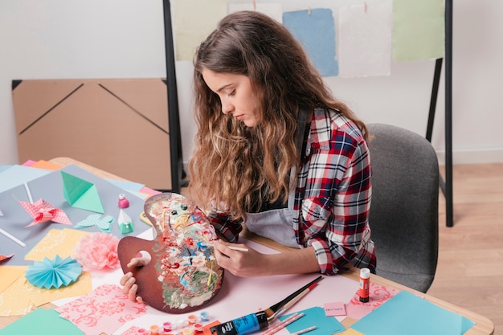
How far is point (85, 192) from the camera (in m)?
1.771
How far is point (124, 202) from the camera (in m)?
1.738
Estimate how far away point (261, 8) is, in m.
2.742
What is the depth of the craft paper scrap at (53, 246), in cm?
158.4
